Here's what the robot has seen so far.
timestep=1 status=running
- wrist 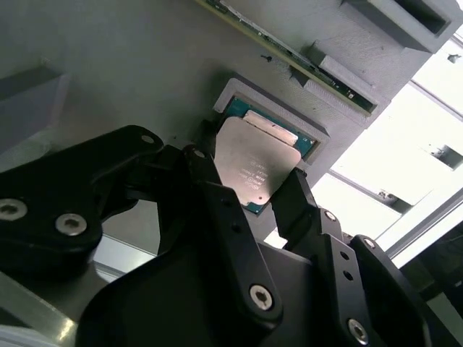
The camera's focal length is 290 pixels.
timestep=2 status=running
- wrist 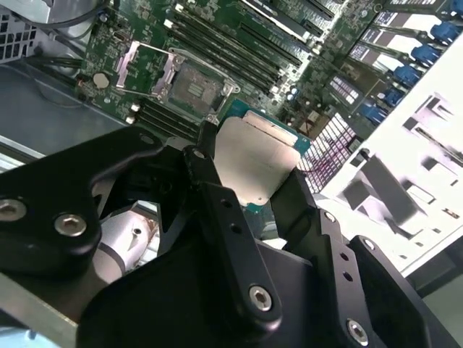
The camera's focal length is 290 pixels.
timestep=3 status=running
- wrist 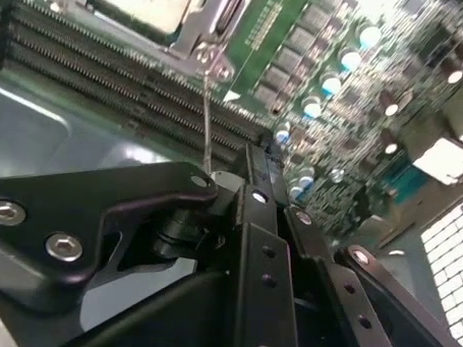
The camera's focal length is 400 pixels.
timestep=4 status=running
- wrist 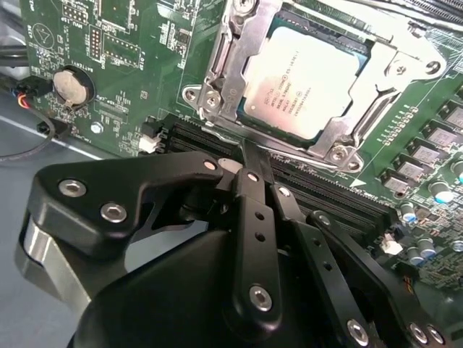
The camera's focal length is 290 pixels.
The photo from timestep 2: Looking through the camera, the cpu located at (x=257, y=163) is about 14.7 centimetres away.
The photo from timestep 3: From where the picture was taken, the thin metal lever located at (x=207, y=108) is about 20.9 centimetres away.
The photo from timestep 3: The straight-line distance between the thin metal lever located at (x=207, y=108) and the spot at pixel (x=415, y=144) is 10.2 centimetres.
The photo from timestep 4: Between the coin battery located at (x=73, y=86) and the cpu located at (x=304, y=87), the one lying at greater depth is the coin battery.
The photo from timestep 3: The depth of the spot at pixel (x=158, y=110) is 21.3 centimetres.
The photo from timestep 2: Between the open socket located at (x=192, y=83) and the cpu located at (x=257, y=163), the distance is 26.3 centimetres.
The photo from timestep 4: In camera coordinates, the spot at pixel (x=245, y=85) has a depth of 13.5 centimetres.
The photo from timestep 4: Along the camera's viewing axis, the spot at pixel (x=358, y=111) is 13.1 centimetres out.
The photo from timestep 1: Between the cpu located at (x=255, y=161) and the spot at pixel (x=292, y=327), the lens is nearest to the spot at pixel (x=292, y=327).
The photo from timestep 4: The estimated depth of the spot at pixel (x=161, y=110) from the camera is 16.3 centimetres.
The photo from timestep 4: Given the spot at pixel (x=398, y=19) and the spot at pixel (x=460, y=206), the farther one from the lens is the spot at pixel (x=460, y=206).
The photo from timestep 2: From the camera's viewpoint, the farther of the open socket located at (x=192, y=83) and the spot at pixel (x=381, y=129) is the open socket located at (x=192, y=83).
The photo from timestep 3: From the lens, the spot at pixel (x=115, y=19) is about 18.1 centimetres away.
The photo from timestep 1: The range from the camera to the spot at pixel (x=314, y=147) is 14.3 centimetres.
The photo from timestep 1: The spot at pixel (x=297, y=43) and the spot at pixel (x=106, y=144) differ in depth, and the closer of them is the spot at pixel (x=106, y=144).
